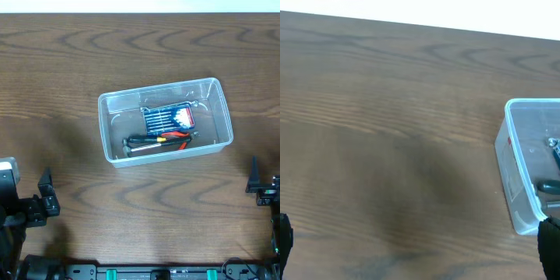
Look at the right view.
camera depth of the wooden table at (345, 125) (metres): 0.454
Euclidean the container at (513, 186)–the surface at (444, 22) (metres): 0.451
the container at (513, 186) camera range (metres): 0.343
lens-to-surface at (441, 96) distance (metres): 0.504
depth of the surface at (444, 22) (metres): 0.618
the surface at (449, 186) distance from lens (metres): 0.399
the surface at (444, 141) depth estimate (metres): 0.445
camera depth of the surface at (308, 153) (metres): 0.418
